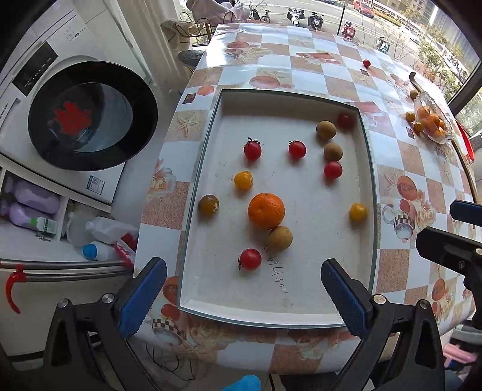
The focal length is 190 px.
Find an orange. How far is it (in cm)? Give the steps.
Position in the image: (267, 207)
Endpoints: (247, 211), (284, 211)
Apparent size = 284 - 247 = 37 px
Physical size: about 3.8 cm
Distance from the camera = focal length * physical size / apparent size = 190 * 3.8 / 37 = 19.5 cm
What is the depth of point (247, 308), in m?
0.191
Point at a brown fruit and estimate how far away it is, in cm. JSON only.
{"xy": [332, 152], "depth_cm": 21.0}
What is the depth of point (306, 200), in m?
0.215
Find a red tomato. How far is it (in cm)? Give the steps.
Position in the image: (250, 258)
Endpoints: (238, 259), (261, 259)
Apparent size = 261 - 238 = 23 px
Physical size: about 2.4 cm
Distance from the camera = focal length * physical size / apparent size = 190 * 2.4 / 23 = 19.8 cm
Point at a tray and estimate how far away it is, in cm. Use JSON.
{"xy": [283, 294], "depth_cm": 19.1}
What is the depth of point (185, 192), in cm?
23.4
